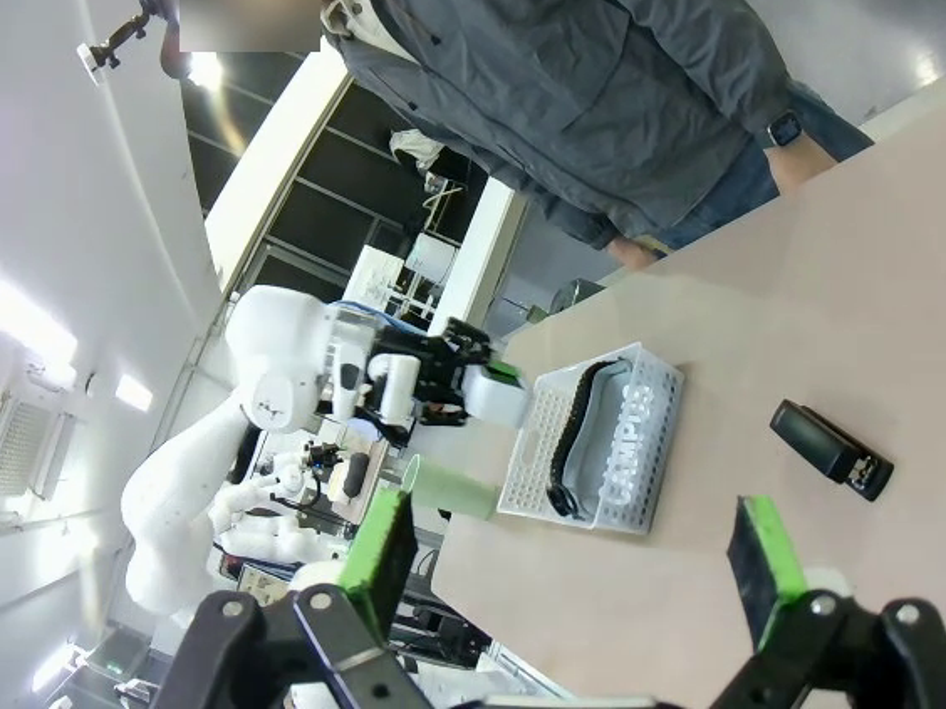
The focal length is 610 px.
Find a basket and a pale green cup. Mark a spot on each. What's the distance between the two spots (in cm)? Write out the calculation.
Basket: at (641, 424), depth ≈ 66.5 cm
Pale green cup: at (436, 486), depth ≈ 99.4 cm
Difference across the image ≈ 33.0 cm
Depth difference = 99.4 - 66.5 = 32.9 cm
Straight-line distance = √(difference across the image² + depth difference²) = √(33.0² + 32.9²) = 46.6 cm
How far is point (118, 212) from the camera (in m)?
2.576
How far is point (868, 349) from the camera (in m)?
0.455
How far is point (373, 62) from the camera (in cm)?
77.6
